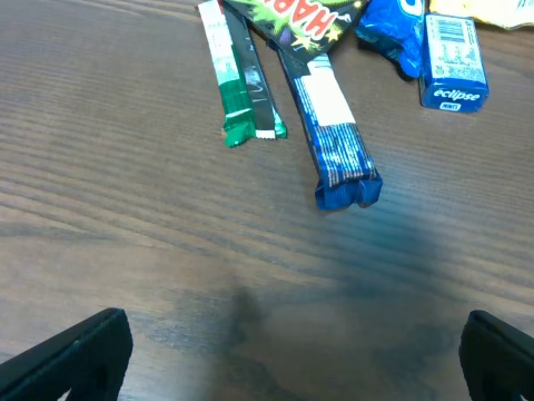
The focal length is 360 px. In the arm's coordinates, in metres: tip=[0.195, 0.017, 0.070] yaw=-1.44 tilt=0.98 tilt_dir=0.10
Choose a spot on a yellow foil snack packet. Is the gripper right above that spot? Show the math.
Yellow foil snack packet: pixel (521, 17)
Going straight down, the gripper lands at: (280, 362)
Gap right in the image ≈ 0.177 m
Gap up in the image ≈ 0.245 m
Image right, in the arm's axes = (cos(yaw), sin(yaw)) = (cos(-1.44), sin(-1.44)) = (0.130, -0.991)
Image up, in the arm's axes = (-sin(yaw), cos(yaw)) = (0.991, 0.130)
Move = gap right × image right + gap up × image up = 0.177 × (0.130, -0.991) + 0.245 × (0.991, 0.130) = (0.266, -0.144) m
Goal = tip + move = (0.195, 0.017) + (0.266, -0.144) = (0.461, -0.127) m
Length of the move = √(0.266² + (-0.144)²) = 0.302 m
Lined up (within 0.02 m)? 0.302 ≥ 0.02, so no
